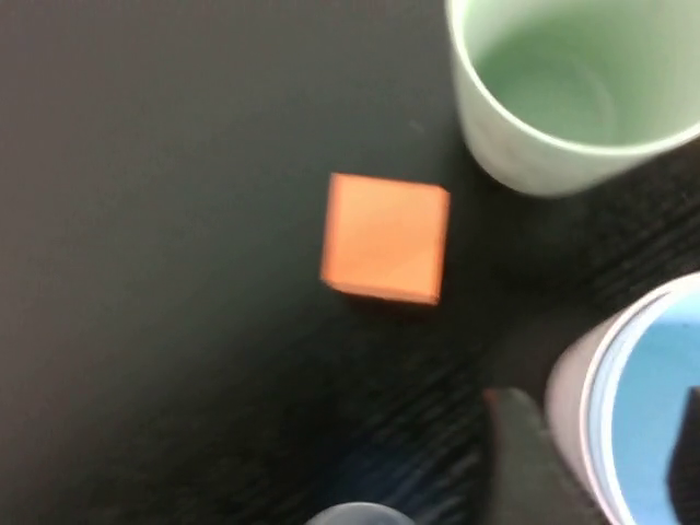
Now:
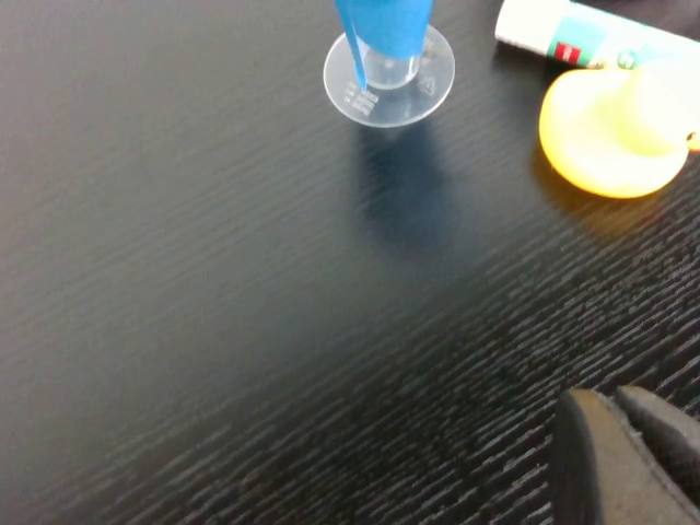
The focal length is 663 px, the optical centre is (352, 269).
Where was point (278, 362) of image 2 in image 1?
out of view
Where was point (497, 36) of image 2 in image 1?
out of view
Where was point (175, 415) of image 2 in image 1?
out of view
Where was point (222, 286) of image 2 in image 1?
out of view
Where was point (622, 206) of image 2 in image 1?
out of view
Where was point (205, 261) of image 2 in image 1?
out of view
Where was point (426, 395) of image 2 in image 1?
out of view
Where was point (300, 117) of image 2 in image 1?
out of view
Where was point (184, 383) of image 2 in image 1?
out of view
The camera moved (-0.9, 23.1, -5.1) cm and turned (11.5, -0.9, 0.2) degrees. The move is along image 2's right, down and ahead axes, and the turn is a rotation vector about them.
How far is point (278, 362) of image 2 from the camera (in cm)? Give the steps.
Same point in image 1: out of view, so can't triangulate
Estimated depth ≈ 22.3 cm
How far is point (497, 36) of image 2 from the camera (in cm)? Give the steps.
Same point in image 1: out of view, so can't triangulate
Estimated depth ≈ 26.0 cm
